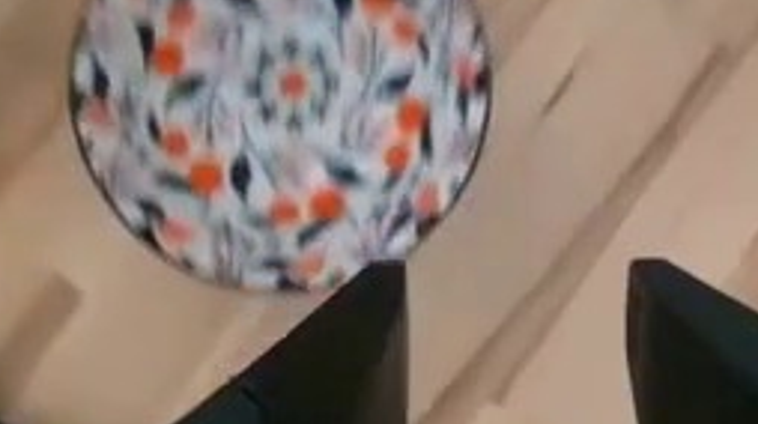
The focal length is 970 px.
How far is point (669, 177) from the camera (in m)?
0.350
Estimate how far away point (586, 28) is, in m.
0.342
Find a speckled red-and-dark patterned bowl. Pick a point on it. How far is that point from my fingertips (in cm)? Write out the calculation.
Where the fingertips would meet: pixel (527, 313), depth ≈ 11.0 cm
Speckled red-and-dark patterned bowl: pixel (282, 58), depth ≈ 32.4 cm
Forward = object depth - fingertip depth = 32.4 - 11.0 = 21.4 cm
Right of the fingertips ≈ -6.2 cm
Down from the fingertips ≈ -4.8 cm
Straight-line distance = sqrt(forward^2 + right^2 + down^2) = sqrt(21.4^2 + (-6.2)^2 + (-4.8)^2) = 22.8 cm
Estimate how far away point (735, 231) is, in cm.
35.4
